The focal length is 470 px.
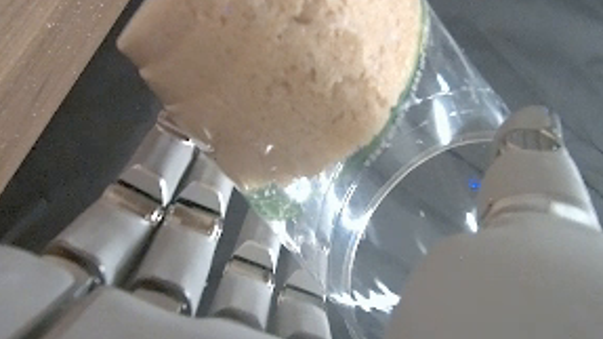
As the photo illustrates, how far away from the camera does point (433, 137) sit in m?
0.109

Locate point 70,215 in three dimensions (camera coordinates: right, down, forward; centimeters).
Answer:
(-23.6, 4.5, 46.8)

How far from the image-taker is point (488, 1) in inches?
29.59

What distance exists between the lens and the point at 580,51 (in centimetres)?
82.7

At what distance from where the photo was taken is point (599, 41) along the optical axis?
849 mm

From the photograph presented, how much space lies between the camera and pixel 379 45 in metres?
0.100

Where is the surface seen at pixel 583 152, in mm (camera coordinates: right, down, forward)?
(471, -22, 799)

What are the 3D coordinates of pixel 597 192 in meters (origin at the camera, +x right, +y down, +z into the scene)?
(0.501, 0.040, 0.801)

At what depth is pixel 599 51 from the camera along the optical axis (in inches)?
33.30

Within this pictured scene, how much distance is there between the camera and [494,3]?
756 millimetres

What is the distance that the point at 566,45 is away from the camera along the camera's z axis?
2.665 feet

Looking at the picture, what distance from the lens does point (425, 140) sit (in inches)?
4.27
